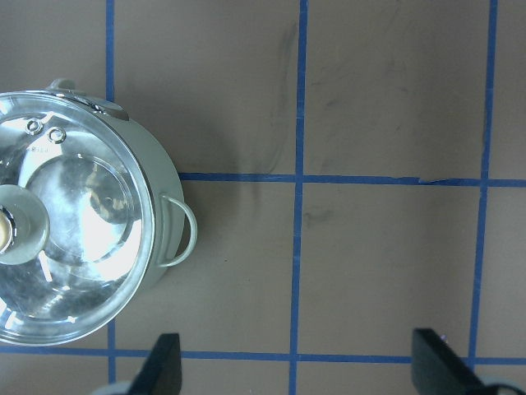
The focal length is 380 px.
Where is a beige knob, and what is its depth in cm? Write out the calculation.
Pixel: (6, 228)
Edge pixels: (6, 215), (6, 248)
Size in the image = 248 - 215 = 33 px
Physical size: about 2.7 cm
Distance = focal length * physical size / size in the image = 380 * 2.7 / 33 = 31.1 cm
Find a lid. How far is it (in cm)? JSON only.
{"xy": [77, 211], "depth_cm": 40.9}
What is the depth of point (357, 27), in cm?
47.0
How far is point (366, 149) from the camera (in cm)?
48.3
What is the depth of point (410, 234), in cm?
49.1
